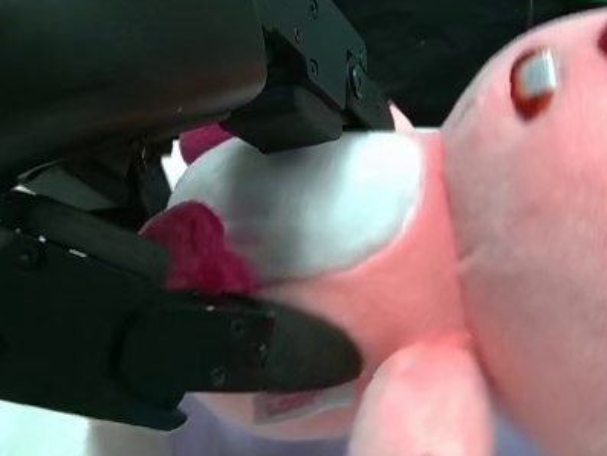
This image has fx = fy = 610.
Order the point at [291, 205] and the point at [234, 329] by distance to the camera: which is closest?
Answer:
The point at [234, 329].
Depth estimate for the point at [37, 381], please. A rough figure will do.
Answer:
8 centimeters.
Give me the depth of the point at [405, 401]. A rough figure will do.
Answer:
11 centimeters.
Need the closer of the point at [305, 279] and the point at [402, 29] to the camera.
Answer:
The point at [305, 279].
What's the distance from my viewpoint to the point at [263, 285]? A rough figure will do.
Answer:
12 centimeters.
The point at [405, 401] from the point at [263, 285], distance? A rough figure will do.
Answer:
3 centimeters.
